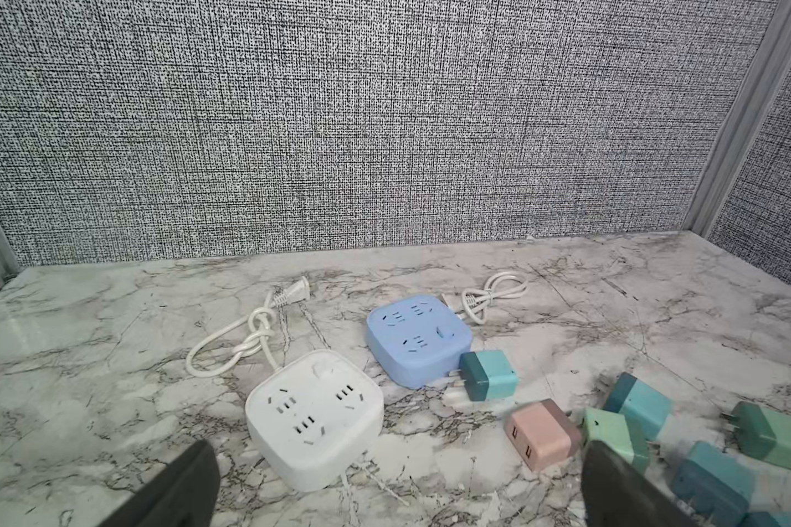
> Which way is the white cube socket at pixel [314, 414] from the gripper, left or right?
left
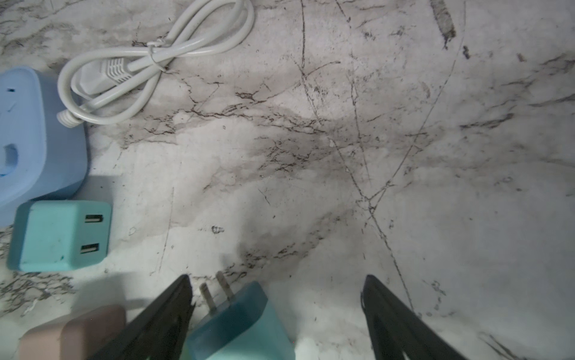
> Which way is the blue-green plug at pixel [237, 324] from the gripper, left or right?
left
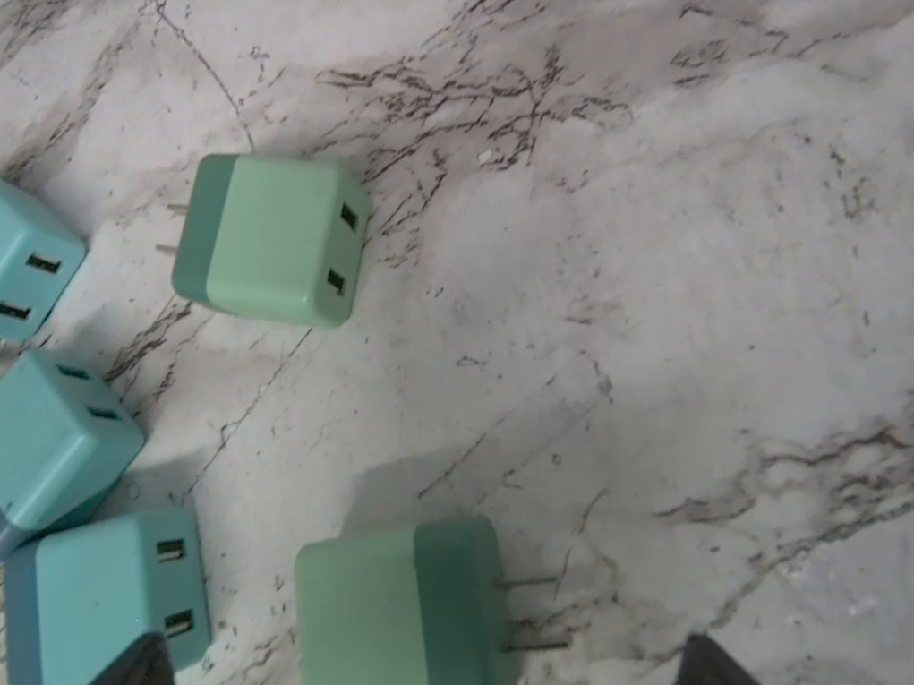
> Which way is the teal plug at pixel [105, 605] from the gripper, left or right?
left
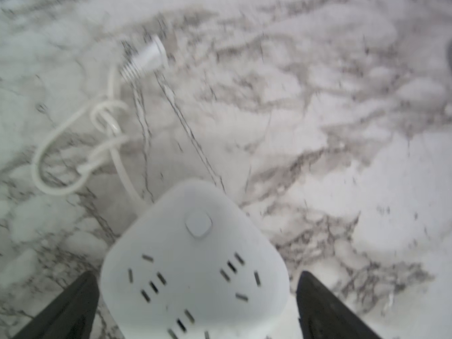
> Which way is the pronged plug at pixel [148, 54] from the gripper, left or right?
left
